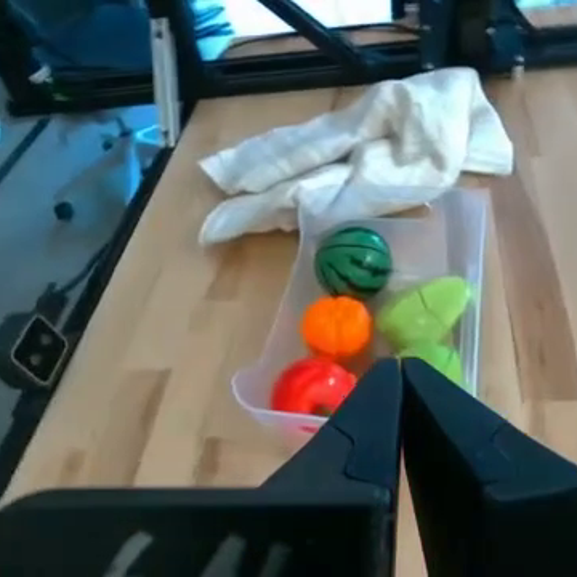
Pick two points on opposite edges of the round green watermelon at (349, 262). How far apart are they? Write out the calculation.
Real span ~ 5.9 cm
Edge pixels: (314, 262), (391, 262)
Apparent span = 391 - 314 = 77 px
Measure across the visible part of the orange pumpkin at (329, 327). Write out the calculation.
Real span ~ 4.9 cm
Edge pixels: (302, 327), (371, 327)
Apparent span = 371 - 302 = 69 px
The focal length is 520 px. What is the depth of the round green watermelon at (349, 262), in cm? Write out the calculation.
Depth = focal length * real span / apparent span = 520 * 5.9 / 77 = 39.8 cm
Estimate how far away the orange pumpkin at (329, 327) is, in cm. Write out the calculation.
Depth = focal length * real span / apparent span = 520 * 4.9 / 69 = 36.9 cm
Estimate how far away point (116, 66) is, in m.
0.736
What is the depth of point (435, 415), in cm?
7.7
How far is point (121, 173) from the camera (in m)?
2.120
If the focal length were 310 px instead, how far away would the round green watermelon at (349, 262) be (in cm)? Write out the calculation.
Depth = focal length * real span / apparent span = 310 * 5.9 / 77 = 23.8 cm
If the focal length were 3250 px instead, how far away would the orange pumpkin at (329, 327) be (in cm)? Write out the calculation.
Depth = focal length * real span / apparent span = 3250 * 4.9 / 69 = 230.8 cm
